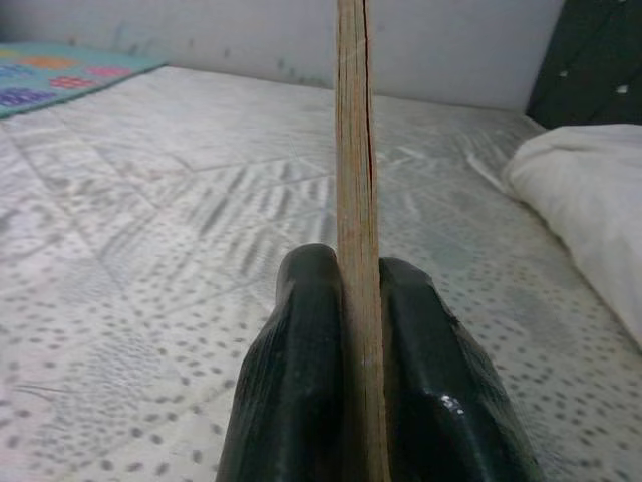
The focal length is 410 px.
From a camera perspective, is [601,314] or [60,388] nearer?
[60,388]

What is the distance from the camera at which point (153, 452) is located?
260 mm

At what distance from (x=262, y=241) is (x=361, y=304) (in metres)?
0.42

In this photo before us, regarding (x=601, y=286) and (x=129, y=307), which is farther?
(x=601, y=286)

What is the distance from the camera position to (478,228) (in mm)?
610

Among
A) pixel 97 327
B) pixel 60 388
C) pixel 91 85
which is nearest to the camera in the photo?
pixel 60 388

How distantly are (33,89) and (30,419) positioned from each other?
3.028 feet

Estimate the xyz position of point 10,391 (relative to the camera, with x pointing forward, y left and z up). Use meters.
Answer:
(0.284, 0.220, -0.106)

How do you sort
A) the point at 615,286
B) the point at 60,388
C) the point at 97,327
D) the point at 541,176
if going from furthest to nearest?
1. the point at 541,176
2. the point at 615,286
3. the point at 97,327
4. the point at 60,388

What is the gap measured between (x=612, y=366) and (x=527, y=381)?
0.11 meters

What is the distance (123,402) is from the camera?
11.27 inches

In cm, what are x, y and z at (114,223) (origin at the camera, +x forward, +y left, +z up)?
(48.6, 25.2, 2.0)

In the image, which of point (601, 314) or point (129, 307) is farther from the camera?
point (601, 314)

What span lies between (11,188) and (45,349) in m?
0.33

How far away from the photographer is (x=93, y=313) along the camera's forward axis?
0.35 m

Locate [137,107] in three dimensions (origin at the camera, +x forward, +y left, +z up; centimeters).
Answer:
(91.3, 42.1, 29.6)

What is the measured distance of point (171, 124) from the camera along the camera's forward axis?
2.755ft

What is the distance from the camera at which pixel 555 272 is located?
531 mm

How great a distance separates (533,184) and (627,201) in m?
0.19

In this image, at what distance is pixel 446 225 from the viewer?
602 mm

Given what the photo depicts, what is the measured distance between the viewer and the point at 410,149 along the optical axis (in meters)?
0.90

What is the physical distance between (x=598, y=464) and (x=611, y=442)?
0.03 metres

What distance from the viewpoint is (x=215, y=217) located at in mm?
526
